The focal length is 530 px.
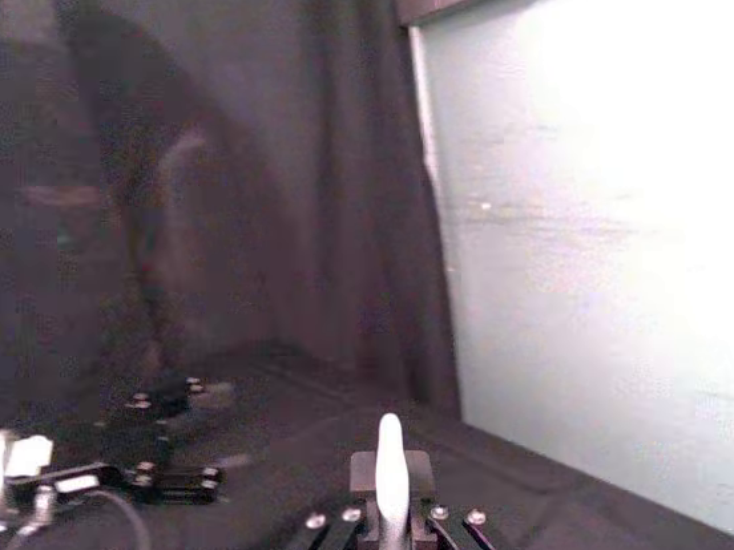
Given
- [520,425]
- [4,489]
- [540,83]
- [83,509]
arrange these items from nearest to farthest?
[4,489] → [83,509] → [540,83] → [520,425]

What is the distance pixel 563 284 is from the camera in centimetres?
77.5

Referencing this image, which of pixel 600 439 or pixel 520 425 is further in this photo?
pixel 520 425

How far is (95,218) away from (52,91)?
17.8cm

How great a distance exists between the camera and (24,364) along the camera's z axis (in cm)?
72.8

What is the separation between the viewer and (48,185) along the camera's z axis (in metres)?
0.70

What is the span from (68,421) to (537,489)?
609 millimetres

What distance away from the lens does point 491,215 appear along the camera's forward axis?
84.5 centimetres

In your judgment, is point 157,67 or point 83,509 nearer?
point 83,509

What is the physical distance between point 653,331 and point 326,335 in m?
0.51

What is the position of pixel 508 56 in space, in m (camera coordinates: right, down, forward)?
(0.202, -0.312, 0.746)

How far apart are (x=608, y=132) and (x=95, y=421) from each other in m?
0.65

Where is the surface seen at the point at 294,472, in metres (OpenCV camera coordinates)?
(-0.071, 0.194, 0.512)

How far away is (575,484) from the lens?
43.7 cm

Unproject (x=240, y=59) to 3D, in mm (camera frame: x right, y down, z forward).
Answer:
(-194, -330, 790)

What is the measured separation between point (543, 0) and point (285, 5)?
378 millimetres

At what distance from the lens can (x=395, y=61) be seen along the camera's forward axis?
84.5 cm

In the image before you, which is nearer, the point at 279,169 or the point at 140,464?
the point at 140,464

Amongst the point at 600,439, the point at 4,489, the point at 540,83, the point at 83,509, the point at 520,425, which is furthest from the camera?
the point at 520,425

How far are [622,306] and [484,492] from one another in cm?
38.8

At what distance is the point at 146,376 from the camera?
2.707 ft

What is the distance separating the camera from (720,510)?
68.5cm

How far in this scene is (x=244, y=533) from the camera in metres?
0.44
